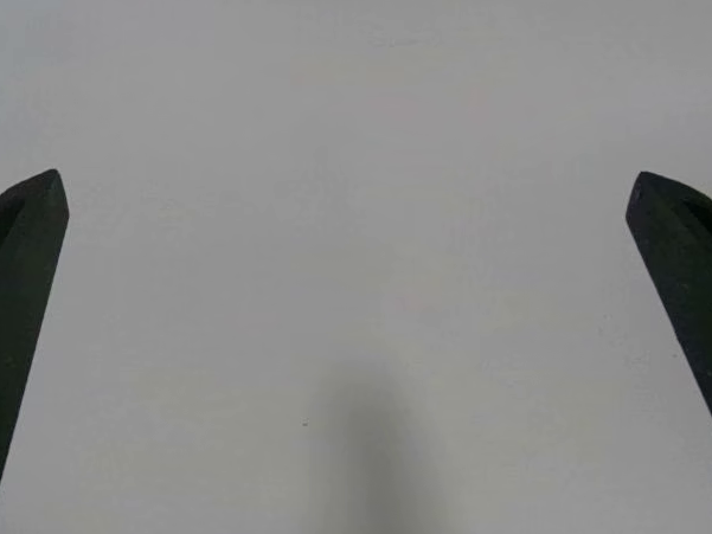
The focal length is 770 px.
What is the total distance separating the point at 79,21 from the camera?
331 millimetres

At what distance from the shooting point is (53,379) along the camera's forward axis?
0.683 ft

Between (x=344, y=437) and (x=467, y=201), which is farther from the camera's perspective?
(x=467, y=201)

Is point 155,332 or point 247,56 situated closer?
point 155,332

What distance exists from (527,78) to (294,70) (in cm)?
9.1

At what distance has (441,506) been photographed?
0.185 metres

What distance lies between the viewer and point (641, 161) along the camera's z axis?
263 mm

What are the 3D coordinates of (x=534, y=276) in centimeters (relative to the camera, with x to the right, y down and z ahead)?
(5.2, 0.2, 23.1)

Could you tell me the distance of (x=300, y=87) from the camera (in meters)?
0.294

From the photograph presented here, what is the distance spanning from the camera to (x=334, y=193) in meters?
0.255

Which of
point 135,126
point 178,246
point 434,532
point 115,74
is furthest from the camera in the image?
point 115,74

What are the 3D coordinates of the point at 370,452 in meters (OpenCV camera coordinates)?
(0.003, 0.046, 0.194)

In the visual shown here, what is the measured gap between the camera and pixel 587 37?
1.024 ft

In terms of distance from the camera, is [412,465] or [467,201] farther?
[467,201]

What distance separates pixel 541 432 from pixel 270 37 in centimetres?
20.1

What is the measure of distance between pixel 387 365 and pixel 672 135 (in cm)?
13.8

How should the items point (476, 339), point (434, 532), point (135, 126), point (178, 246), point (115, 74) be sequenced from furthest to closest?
point (115, 74), point (135, 126), point (178, 246), point (476, 339), point (434, 532)

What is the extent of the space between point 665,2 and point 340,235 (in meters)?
0.190

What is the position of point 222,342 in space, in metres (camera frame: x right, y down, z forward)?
(-0.038, 0.021, 0.216)

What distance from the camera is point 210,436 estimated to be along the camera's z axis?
197 mm

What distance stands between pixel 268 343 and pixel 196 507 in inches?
1.95

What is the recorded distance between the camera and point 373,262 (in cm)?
23.5

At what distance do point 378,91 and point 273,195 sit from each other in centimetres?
6.7
